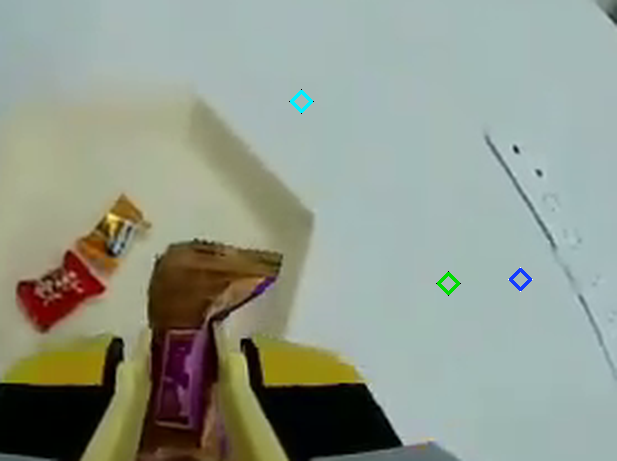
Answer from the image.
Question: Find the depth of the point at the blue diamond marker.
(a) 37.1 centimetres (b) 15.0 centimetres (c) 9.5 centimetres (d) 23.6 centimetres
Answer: a

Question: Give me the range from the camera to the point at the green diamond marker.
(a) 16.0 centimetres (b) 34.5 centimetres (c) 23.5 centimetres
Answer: b

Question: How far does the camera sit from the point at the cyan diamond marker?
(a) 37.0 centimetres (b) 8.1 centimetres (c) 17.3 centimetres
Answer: a

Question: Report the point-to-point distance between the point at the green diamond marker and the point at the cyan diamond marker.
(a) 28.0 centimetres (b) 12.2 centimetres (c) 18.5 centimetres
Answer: c

